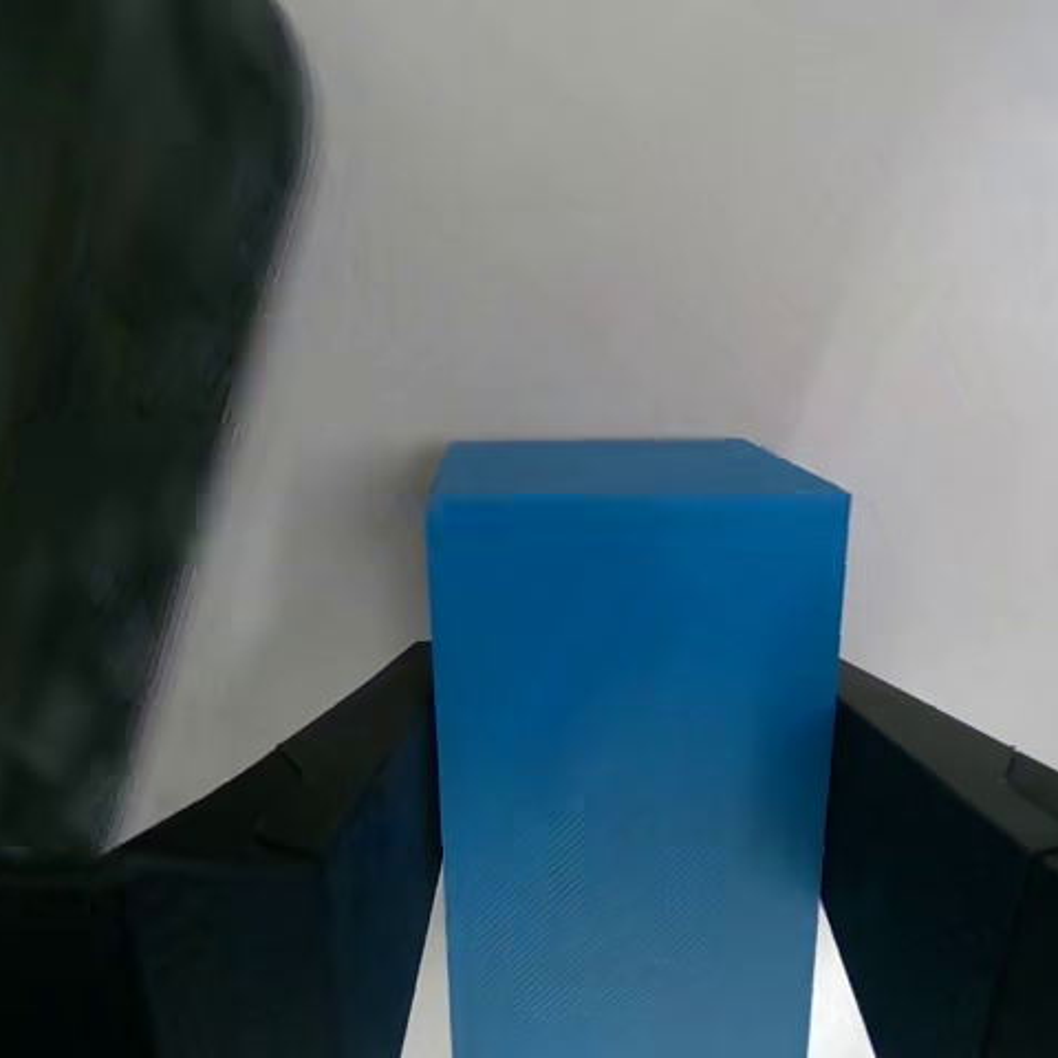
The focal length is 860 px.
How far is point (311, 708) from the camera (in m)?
0.124
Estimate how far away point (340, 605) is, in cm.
11.9
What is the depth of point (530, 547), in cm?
8.0
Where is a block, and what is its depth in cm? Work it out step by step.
Position in the image: (638, 594)
Edges: (439, 749), (829, 749)
Size in the image = 829 - 439 = 390 px
Physical size ≈ 3.9 cm
Distance = focal length * physical size / size in the image = 860 * 3.9 / 390 = 8.6 cm
